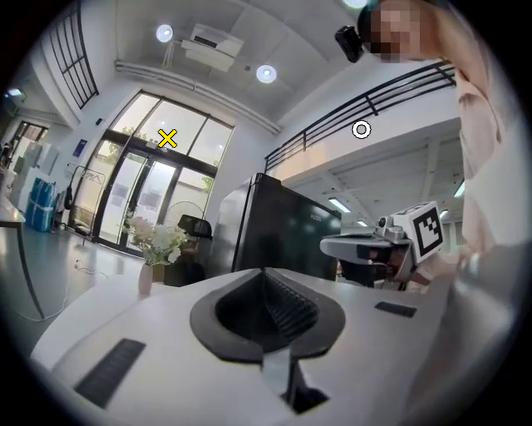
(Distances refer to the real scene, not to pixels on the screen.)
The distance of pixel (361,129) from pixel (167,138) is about 14.7 ft.
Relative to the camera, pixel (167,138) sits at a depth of 9.0 ft.
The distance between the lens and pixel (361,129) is 4.7 ft.
